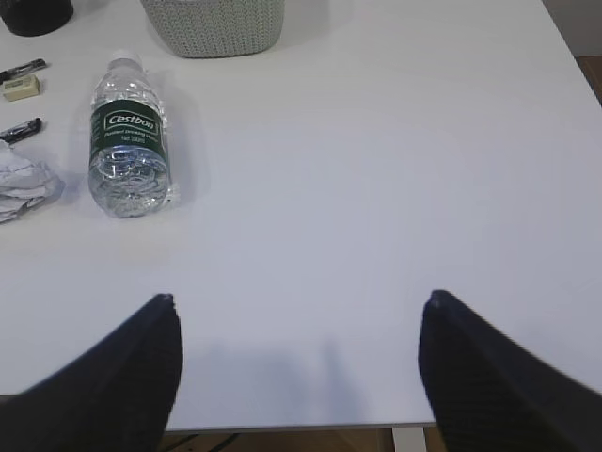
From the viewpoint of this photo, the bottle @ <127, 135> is 36.8 centimetres away.
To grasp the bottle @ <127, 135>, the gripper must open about 6.3 centimetres.
